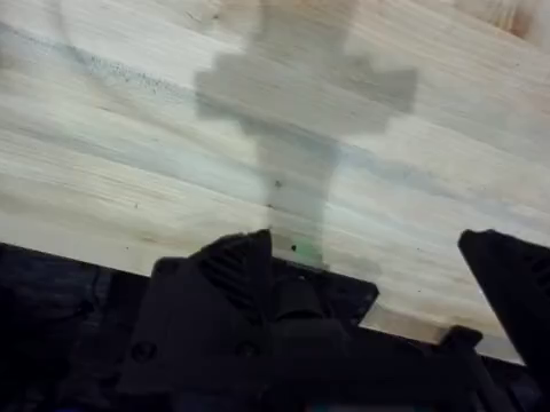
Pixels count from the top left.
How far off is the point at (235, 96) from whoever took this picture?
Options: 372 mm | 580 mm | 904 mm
372 mm
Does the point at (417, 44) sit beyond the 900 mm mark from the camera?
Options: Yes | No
No
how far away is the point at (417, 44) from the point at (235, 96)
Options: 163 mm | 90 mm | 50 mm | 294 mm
163 mm
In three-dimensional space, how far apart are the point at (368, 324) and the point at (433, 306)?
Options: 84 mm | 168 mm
84 mm
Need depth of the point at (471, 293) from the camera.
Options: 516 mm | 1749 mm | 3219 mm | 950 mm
516 mm
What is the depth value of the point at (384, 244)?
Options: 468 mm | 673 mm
468 mm
